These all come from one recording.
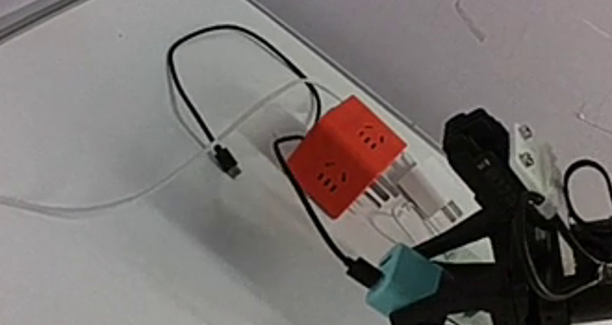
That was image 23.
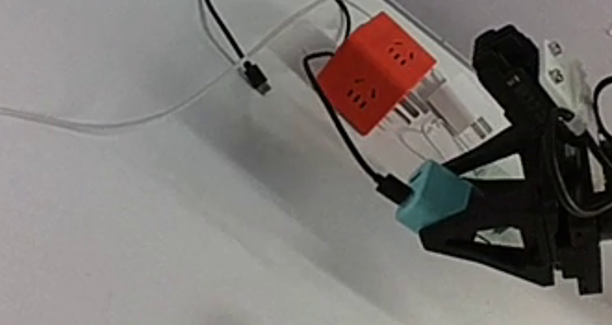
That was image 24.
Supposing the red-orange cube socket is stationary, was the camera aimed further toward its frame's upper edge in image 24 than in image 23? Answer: no
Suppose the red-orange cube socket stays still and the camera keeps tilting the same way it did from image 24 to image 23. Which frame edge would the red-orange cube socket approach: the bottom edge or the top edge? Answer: the bottom edge
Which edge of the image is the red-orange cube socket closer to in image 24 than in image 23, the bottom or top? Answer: top
